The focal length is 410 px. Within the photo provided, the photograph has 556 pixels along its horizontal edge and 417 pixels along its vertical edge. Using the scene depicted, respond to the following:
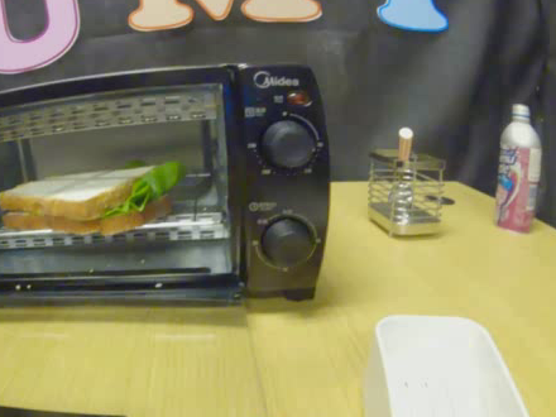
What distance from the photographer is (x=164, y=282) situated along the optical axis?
0.292 metres

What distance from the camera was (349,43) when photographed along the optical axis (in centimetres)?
73.5

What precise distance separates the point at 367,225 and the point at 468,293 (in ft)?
0.722

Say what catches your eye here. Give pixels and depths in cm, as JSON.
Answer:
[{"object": "toaster oven", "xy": [109, 180], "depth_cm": 31.0}]

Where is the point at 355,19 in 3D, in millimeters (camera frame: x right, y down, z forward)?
(178, -419, 721)

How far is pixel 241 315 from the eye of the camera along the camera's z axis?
305mm

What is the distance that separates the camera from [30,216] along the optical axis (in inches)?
10.92

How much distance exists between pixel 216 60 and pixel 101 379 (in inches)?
25.89

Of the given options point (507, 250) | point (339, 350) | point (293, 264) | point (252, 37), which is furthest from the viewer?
point (252, 37)

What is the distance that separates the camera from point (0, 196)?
0.922 feet

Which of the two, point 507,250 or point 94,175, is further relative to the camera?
point 507,250

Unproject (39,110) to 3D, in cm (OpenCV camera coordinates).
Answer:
(-16.1, -8.7, 25.3)

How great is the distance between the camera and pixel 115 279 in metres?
0.287

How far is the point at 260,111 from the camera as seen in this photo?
10.36 inches

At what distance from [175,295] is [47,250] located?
4.78 inches

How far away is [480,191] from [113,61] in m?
0.814

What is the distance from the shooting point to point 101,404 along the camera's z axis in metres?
0.184

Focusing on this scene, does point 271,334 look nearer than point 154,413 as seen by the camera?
No
